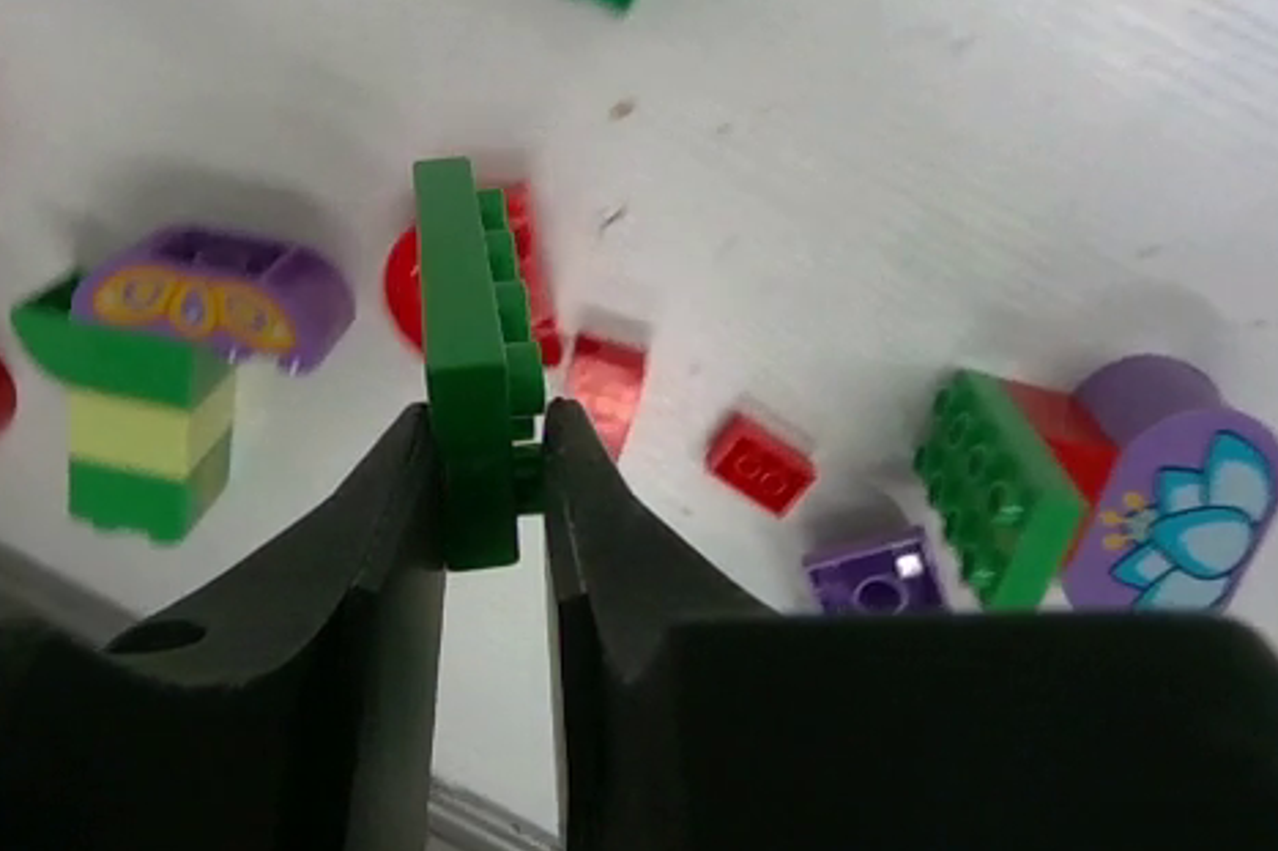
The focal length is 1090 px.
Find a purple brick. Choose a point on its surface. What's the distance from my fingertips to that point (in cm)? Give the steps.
Where the fingertips would meet: at (498, 424), depth ≈ 14.9 cm
Purple brick: at (879, 575), depth ≈ 26.9 cm
Forward = object depth - fingertip depth = 26.9 - 14.9 = 12.0 cm
Right of the fingertips ≈ 9.1 cm
Down from the fingertips ≈ 5.4 cm
Distance = √(forward² + right² + down²) = √(12.0² + 9.1² + 5.4²) = 16.0 cm
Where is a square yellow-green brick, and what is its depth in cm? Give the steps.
Pixel: (121, 433)
Opposite edges: (68, 442), (231, 422)
Apparent size = √((231 - 68)² + (442 - 422)²) = 164 px
Real size ≈ 4.1 cm
Distance from the camera = focal length · real size / apparent size = 1090 · 4.1 / 164 = 27.2 cm
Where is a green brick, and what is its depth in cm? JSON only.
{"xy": [1008, 502], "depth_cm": 21.8}
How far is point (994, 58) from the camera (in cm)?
24.7
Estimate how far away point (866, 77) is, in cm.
25.2
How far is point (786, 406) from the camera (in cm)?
28.0
